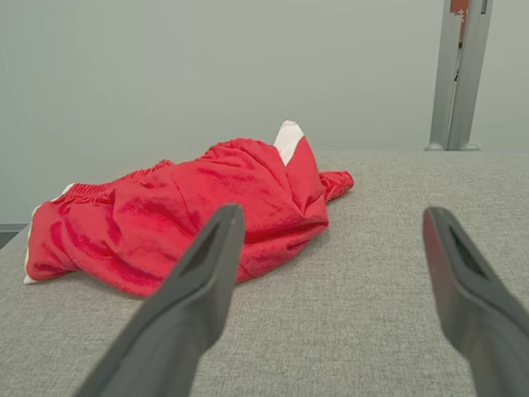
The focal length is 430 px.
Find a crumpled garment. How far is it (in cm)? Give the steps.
Position in the image: (177, 220)
Edge pixels: (25, 271), (350, 176)
Span in pixels = sqrt((350 - 25)**2 + (271 - 176)**2) = 339 px
Real span ~ 25.7 cm
Distance from the camera = focal length * real span / span in pixels = 430 * 25.7 / 339 = 32.6 cm
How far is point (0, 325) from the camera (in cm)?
27.4
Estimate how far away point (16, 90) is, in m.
0.76
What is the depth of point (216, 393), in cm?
22.4
